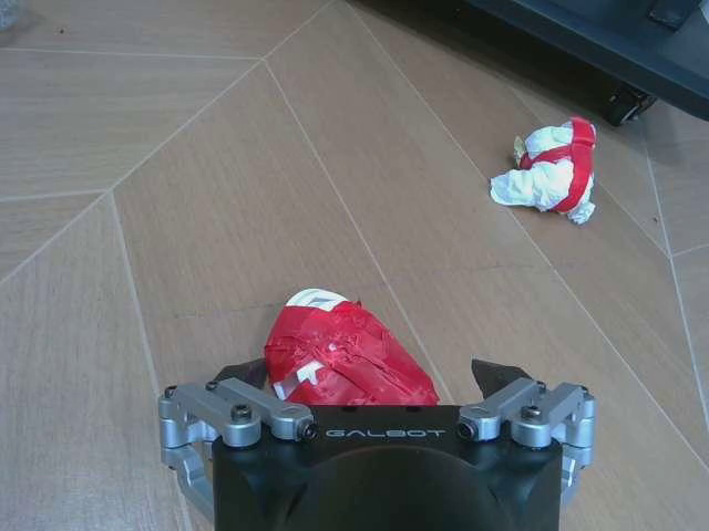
**Question:** which is nearer, pixel 372,239 or pixel 685,175
**Answer:** pixel 372,239

**Question:** I'd like the distance from the camera to the floor at 167,221. Measure in centimetres. Number only.
**Answer:** 25.7

**Question:** Of pixel 228,163 and pixel 158,273, which lies nearer to the camera?
**Answer:** pixel 158,273

**Question:** How far is pixel 127,269 from me, looking through this camera (centimetres)? Number only.
**Answer:** 23.3

